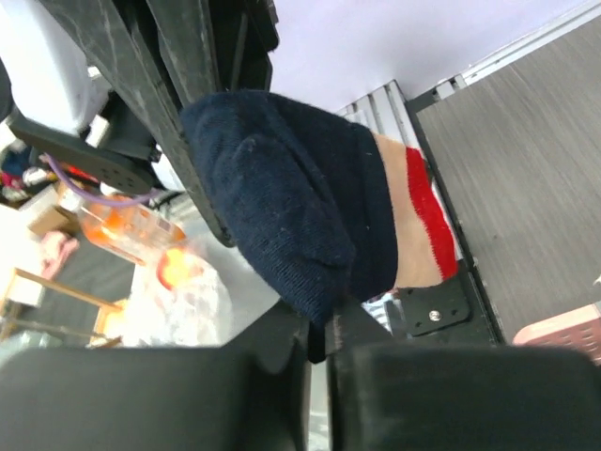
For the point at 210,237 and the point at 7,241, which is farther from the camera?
the point at 7,241

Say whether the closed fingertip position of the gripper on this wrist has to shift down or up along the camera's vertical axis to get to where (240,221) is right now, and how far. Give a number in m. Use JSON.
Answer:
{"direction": "up", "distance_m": 0.021}

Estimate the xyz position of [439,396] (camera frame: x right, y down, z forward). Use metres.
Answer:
(0.011, 0.013, 0.030)

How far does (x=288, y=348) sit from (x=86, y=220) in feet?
2.205

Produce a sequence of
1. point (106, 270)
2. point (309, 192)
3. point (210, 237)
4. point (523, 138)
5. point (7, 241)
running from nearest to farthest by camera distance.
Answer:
point (309, 192), point (523, 138), point (210, 237), point (106, 270), point (7, 241)

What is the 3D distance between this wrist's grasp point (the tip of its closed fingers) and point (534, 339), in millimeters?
230

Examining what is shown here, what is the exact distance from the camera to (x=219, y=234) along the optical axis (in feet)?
0.445

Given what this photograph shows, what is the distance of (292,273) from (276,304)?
0.011 meters

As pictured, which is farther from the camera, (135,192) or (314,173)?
(135,192)

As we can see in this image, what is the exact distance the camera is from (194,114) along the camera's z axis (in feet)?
0.372

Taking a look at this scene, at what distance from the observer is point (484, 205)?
0.454 metres

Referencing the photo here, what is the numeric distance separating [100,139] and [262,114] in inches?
12.15

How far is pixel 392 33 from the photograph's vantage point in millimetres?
587

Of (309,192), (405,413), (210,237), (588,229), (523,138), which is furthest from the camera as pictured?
(210,237)

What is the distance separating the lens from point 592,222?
14.85 inches

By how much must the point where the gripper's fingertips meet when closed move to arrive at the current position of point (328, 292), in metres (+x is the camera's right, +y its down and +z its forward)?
(0.001, -0.003, -0.047)

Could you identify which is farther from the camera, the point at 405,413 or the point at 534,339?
the point at 534,339

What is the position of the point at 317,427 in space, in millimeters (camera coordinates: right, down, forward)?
(5, 54, 107)

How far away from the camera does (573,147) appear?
42.4cm

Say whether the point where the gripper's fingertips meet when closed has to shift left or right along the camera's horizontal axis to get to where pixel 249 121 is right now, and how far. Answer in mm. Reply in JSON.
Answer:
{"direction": "left", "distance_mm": 20}

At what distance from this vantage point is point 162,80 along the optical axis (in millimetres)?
117

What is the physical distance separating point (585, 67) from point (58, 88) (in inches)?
21.52

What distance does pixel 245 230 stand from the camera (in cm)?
10.5

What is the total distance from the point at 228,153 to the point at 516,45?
598mm

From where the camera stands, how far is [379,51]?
610mm

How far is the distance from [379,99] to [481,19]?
18.1 cm

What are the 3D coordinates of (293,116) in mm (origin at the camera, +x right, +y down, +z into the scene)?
(-2, -34, 128)
